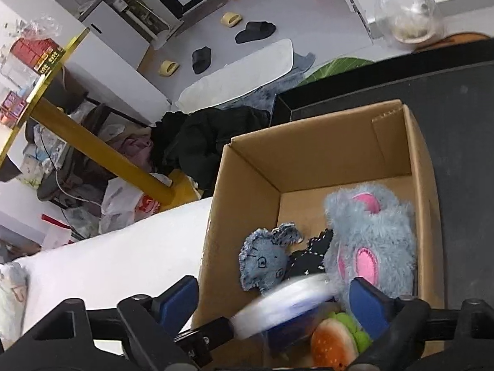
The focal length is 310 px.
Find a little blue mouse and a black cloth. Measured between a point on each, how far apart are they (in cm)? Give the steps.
Little blue mouse: pixel (265, 257), depth: about 24.0 cm
Black cloth: pixel (313, 251), depth: about 25.2 cm
Offset across the image: about 3.9 cm
Depth offset = 25.2 - 24.0 = 1.2 cm
Total distance = sqrt(offset across the image^2 + depth offset^2) = sqrt(3.9^2 + 1.2^2) = 4.1 cm
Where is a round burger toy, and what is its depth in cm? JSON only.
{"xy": [332, 343], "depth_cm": 18.4}
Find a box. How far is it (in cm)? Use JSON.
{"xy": [424, 165], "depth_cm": 17.5}
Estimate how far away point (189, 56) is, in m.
1.747
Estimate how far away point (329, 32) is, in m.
1.129
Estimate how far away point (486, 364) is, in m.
0.050
